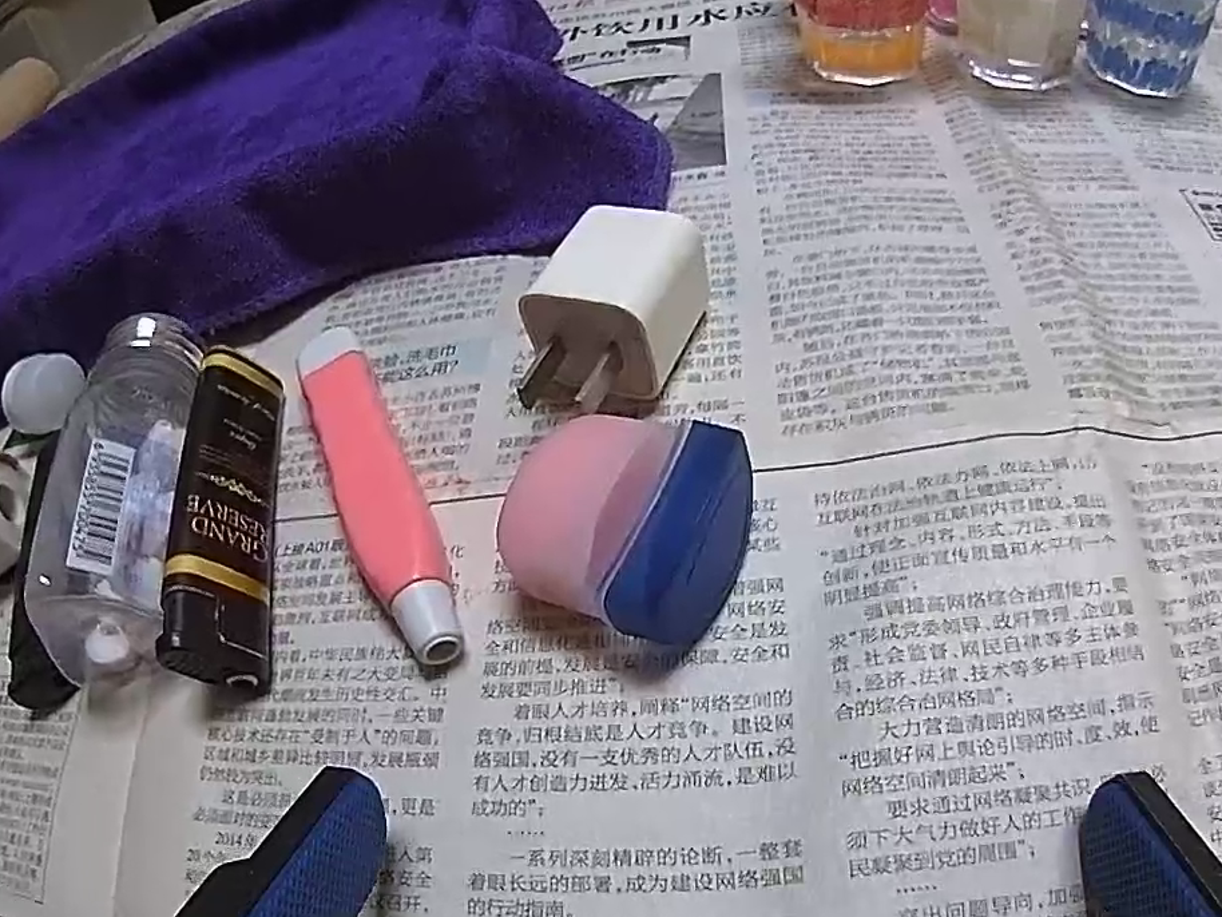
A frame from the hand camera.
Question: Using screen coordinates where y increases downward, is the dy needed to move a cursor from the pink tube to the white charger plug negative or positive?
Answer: negative

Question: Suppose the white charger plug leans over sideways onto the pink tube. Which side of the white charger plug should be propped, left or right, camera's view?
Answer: left

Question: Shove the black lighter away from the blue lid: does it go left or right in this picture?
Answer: left

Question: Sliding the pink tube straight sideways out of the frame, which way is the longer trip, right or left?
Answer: right

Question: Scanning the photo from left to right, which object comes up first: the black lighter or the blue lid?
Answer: the black lighter

